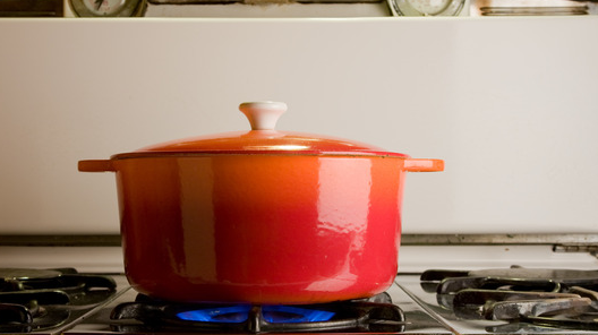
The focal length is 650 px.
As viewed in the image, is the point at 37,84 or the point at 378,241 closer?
the point at 378,241

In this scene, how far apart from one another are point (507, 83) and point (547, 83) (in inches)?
2.3

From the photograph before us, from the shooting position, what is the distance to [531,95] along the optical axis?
1.00 meters

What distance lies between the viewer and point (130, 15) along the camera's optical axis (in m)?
1.02

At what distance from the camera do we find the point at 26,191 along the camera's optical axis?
0.96m

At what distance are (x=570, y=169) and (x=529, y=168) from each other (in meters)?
0.06

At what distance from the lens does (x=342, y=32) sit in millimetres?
992

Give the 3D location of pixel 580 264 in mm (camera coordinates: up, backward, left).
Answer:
(-145, -994, -418)

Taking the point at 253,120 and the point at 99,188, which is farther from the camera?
the point at 99,188

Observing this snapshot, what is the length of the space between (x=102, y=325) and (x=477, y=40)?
700mm

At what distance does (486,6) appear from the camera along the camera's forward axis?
1075 millimetres

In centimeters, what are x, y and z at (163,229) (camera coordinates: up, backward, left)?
(-6, -58, 12)

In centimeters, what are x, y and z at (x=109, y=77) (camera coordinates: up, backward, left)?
(14, -98, 29)

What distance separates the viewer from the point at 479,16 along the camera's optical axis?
1034 millimetres

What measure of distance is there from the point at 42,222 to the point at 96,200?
88mm

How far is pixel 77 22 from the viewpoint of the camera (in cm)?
98

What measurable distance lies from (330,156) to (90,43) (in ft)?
1.84

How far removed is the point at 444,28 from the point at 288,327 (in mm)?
615

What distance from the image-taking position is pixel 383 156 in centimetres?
60

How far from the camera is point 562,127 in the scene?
993 millimetres

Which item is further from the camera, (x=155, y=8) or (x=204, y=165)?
(x=155, y=8)
